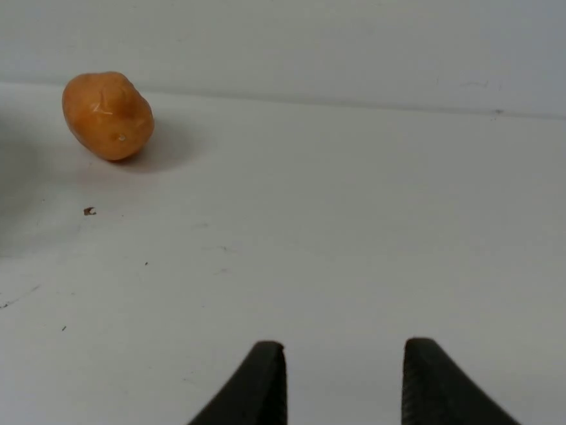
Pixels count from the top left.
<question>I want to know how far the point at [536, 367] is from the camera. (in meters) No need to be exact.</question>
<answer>I'd estimate 0.31 m.</answer>
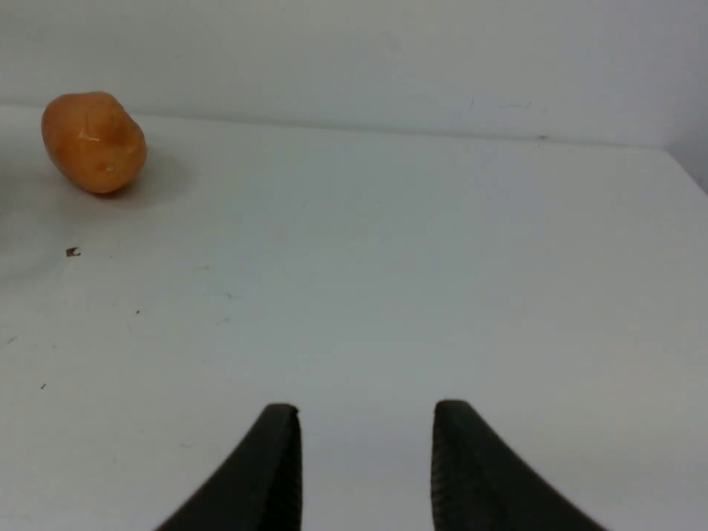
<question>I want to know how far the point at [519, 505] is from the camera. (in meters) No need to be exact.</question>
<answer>I'd estimate 0.08 m.</answer>
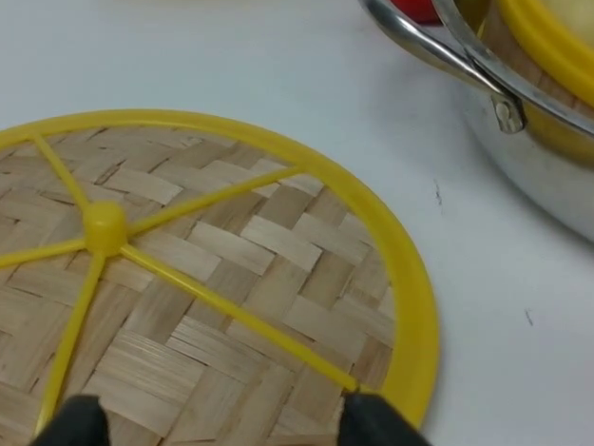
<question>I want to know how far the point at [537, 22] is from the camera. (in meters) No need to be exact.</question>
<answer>I'd estimate 0.33 m.</answer>
